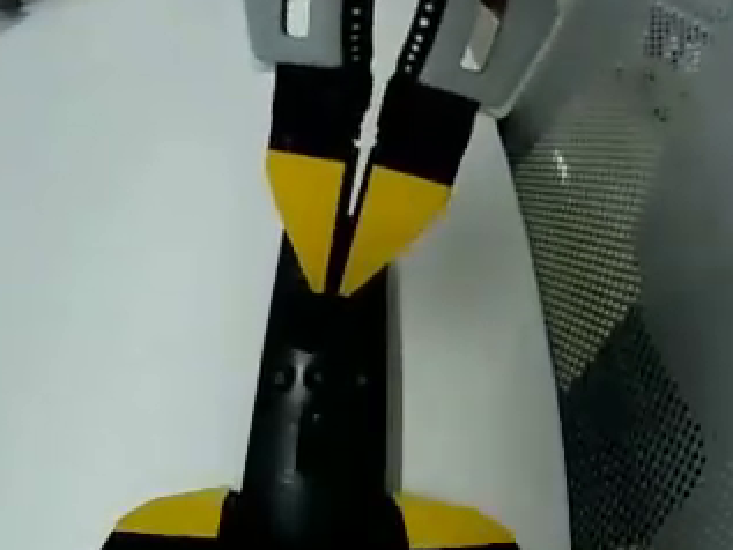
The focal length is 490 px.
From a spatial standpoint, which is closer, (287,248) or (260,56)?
(260,56)

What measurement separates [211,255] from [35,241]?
84mm

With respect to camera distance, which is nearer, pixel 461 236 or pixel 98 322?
pixel 98 322

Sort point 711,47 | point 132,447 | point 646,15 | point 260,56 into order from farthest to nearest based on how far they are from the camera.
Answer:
point 646,15 → point 711,47 → point 132,447 → point 260,56

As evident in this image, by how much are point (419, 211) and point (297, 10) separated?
30.0 cm

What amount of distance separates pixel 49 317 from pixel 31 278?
2.5cm

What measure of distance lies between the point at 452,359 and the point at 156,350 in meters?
0.10

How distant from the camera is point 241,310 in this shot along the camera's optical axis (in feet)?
0.55

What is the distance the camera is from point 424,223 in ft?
0.43

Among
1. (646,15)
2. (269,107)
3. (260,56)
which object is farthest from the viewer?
(269,107)

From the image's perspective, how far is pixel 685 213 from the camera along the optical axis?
17.0 cm

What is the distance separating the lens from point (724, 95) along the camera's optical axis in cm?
15.0

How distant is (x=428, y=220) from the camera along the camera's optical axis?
12.9cm

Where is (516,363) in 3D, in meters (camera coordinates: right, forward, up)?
(0.052, 0.161, -0.031)

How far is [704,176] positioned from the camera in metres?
0.16

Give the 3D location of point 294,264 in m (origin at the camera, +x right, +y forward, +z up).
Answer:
(-0.024, 0.163, 0.003)

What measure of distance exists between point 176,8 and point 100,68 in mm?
116

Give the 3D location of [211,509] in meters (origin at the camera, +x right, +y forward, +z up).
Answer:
(-0.031, 0.088, -0.049)

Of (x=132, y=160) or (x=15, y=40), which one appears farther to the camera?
(x=15, y=40)

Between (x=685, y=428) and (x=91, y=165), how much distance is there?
11.48 inches

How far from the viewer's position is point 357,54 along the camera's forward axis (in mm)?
112

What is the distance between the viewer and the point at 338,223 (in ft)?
0.44

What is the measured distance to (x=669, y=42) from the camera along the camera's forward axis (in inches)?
6.90
